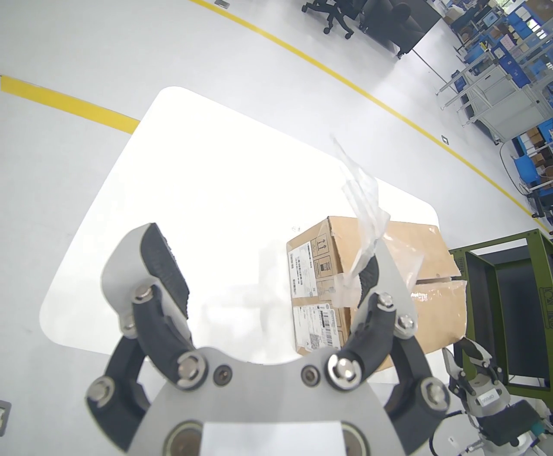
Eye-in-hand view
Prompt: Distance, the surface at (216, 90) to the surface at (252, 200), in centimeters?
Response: Approximately 126.3 centimeters.

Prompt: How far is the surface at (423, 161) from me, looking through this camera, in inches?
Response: Approximately 83.4 inches.

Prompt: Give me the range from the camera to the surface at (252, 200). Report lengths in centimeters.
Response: Approximately 48.8 centimeters.

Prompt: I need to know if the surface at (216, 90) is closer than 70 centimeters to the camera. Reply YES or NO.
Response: NO.

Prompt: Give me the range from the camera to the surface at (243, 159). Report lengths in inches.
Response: Approximately 20.1 inches.

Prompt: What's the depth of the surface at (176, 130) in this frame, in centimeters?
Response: Approximately 46.6 centimeters.

